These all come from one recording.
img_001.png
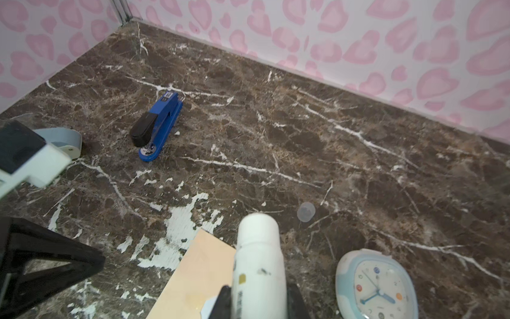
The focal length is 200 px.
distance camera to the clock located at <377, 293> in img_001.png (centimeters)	27
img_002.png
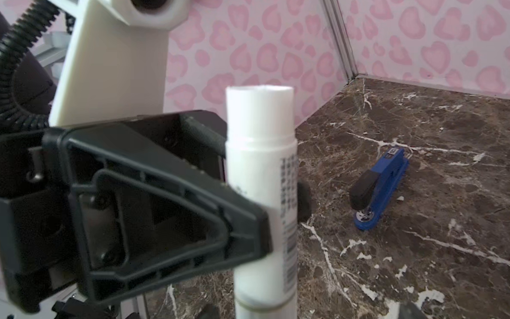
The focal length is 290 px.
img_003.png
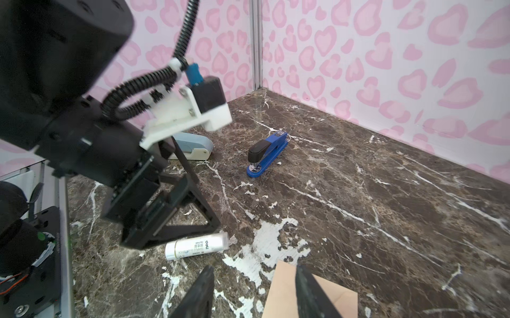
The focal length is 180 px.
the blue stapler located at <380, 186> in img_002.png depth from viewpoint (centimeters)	44
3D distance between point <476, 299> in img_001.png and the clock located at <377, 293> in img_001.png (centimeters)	17
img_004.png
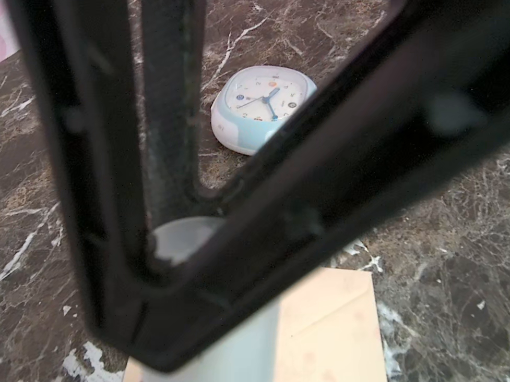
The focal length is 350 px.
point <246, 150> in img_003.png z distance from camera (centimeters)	48
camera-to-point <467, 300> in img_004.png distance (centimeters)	26
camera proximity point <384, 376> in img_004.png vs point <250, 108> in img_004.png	point <384, 376> in img_004.png
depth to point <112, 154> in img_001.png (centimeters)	40
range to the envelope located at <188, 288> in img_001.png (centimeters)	29
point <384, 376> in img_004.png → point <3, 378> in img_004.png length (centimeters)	25
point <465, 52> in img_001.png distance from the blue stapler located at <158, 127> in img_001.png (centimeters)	61
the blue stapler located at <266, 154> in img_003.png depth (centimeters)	42
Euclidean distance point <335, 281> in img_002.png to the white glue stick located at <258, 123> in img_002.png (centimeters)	38
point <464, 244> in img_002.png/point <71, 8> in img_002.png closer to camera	point <71, 8> in img_002.png
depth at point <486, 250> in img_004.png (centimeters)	28
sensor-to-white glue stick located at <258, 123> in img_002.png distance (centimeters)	9
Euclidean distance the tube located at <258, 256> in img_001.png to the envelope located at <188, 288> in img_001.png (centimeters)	26
